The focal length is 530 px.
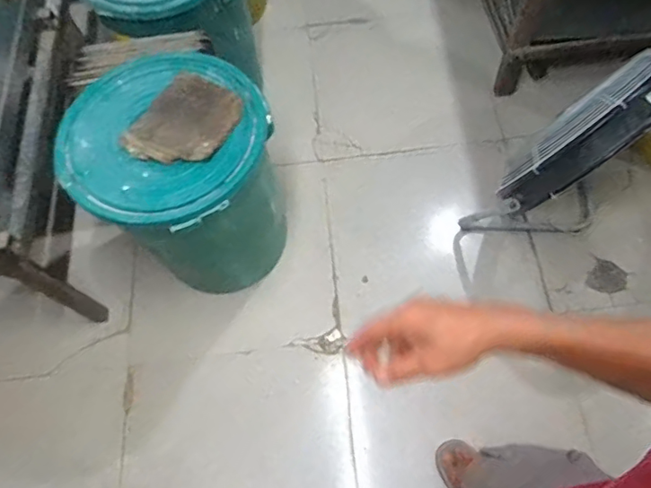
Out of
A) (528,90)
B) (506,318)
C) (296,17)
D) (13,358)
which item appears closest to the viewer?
(506,318)

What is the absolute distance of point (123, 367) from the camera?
1.480 metres

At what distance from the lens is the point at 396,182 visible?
5.771 ft

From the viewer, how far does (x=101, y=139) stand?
1.155 metres

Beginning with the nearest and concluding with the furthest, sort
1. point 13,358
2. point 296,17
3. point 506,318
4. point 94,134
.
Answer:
1. point 506,318
2. point 94,134
3. point 13,358
4. point 296,17

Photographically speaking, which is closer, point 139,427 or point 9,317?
point 139,427

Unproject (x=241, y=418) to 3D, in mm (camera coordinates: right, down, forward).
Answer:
(-219, 456, 1397)

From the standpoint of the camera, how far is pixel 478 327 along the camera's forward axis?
1.541 ft

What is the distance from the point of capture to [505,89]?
6.045 ft

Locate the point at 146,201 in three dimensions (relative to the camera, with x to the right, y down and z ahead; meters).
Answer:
(-0.360, -0.086, 1.093)

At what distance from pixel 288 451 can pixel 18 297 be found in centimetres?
91.0

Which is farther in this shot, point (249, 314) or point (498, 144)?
point (498, 144)

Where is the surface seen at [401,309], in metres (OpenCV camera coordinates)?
(0.073, 0.062, 0.500)

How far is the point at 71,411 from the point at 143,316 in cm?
30.1

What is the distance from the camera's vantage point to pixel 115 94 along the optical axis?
1.206 m

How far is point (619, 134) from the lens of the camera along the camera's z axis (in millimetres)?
1047

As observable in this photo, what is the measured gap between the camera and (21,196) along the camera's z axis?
1185 millimetres

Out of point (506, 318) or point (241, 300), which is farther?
point (241, 300)

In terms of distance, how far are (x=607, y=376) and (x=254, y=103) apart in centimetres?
91.8

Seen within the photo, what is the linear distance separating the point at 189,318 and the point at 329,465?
55.1cm

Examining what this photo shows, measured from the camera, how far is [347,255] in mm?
1553

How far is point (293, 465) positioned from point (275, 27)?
1545 millimetres

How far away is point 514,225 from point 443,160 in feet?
1.073
